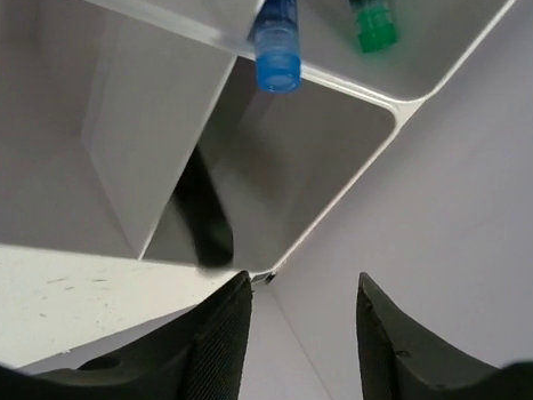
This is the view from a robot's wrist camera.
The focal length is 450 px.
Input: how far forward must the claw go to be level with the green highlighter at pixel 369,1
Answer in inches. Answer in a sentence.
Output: Only counting the approach direction, the green highlighter at pixel 369,1 is forward of the fingertip plane by 1.5 in.
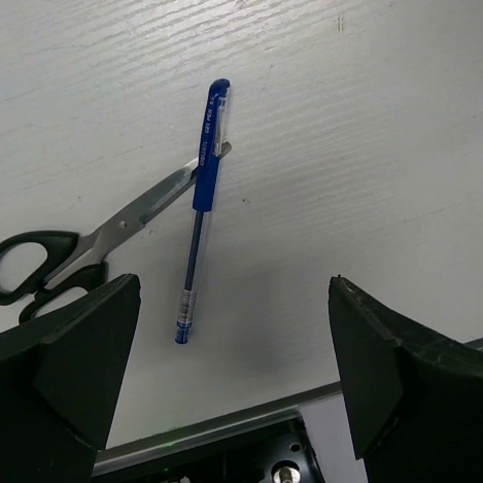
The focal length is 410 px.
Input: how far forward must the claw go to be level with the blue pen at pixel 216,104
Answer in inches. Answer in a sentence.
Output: Only counting the approach direction, the blue pen at pixel 216,104 is forward of the fingertip plane by 3.7 in.
